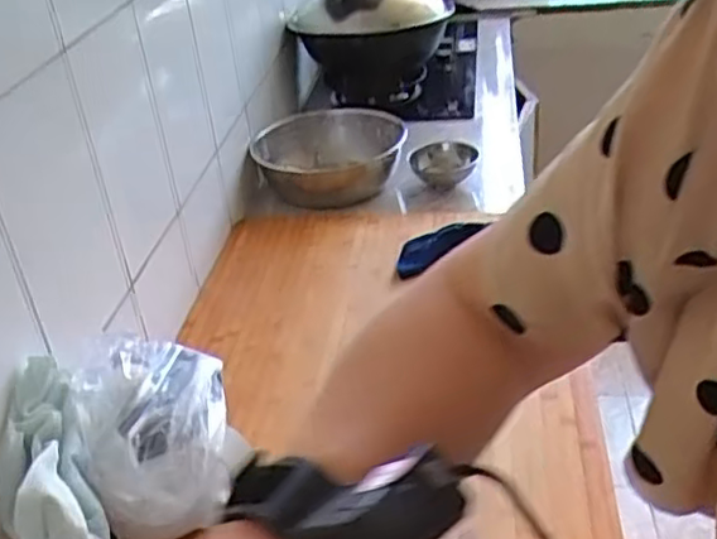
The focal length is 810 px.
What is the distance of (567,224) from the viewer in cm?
32.8

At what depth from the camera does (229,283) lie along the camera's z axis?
50.06 inches

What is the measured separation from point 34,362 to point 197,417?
6.45 inches

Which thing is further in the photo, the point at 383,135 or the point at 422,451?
the point at 383,135

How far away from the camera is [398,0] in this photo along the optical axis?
78.12 inches

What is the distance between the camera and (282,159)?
1.780m

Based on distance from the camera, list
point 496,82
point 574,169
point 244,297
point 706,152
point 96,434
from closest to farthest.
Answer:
point 706,152 → point 574,169 → point 96,434 → point 244,297 → point 496,82

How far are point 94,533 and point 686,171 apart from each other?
0.580 meters

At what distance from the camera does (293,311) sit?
3.791ft

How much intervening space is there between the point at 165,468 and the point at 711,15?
0.612 meters

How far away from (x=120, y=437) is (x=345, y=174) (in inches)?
34.16

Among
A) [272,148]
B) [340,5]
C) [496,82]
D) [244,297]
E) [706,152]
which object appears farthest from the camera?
[496,82]

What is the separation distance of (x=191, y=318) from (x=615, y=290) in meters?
0.932

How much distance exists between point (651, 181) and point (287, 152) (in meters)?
1.502

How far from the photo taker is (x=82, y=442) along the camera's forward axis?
2.391 feet

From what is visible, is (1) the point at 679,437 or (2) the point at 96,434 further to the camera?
(2) the point at 96,434

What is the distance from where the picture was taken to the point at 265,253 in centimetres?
132.9

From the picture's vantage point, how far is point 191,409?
763 mm

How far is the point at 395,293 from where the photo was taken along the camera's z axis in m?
1.263

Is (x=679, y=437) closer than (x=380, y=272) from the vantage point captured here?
Yes

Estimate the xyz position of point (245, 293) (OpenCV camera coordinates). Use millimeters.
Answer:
(-172, 37, 1229)

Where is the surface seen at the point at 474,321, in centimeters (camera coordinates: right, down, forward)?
(5.2, 2.3, 36.7)

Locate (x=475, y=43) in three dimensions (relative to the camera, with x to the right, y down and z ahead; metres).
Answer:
(0.374, -0.725, 2.605)
